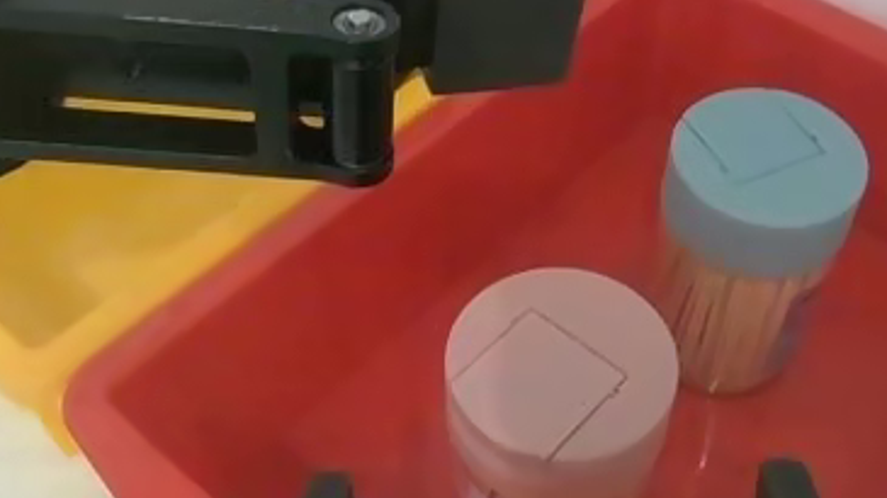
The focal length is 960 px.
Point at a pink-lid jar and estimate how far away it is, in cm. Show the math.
Location: (562, 360)
Edges: (448, 431), (664, 431)
Apparent span = 664 - 448 = 216 px
True span ≈ 4.5 cm
Depth = focal length · true span / apparent span = 960 · 4.5 / 216 = 20.0 cm
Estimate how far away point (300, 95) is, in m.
0.095
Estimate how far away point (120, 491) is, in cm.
19.9
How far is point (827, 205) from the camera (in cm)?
23.1
